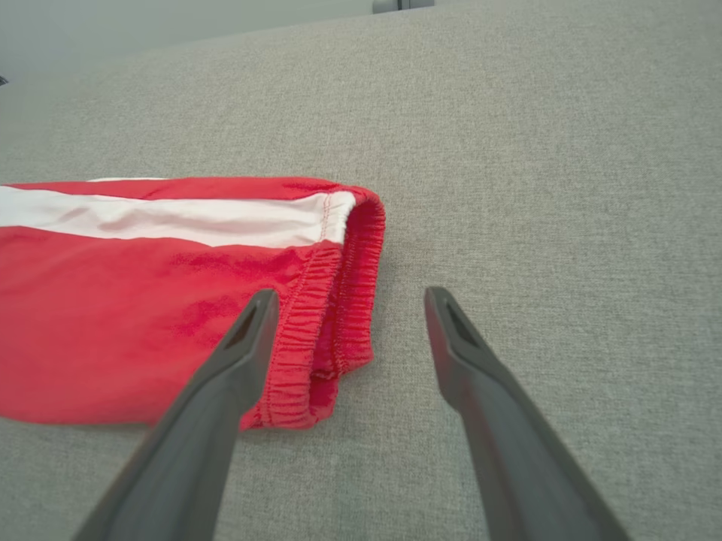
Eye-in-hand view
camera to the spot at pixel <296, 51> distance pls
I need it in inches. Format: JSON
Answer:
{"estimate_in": 13.2}
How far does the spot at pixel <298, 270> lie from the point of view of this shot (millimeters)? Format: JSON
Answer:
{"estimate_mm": 164}
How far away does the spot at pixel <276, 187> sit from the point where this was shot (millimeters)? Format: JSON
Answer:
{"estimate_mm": 185}
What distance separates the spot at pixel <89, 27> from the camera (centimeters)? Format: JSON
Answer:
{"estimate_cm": 73.6}
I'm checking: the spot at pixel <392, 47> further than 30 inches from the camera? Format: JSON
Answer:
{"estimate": false}
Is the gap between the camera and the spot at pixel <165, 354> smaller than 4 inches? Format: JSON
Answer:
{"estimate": false}
